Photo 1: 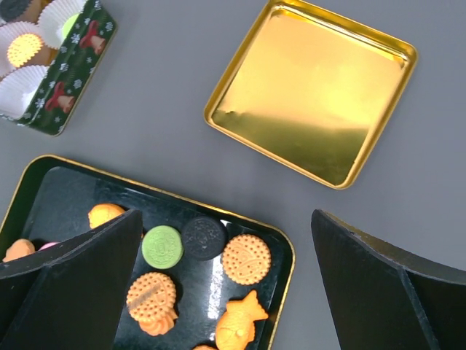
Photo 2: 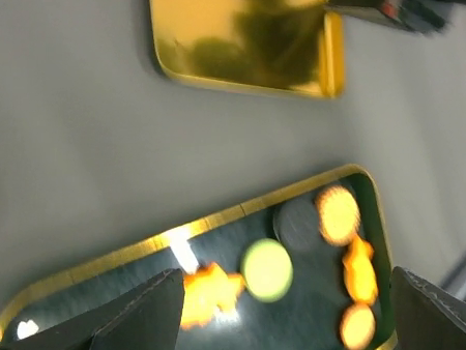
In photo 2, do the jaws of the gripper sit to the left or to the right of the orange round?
left
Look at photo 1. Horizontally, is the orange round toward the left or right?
left
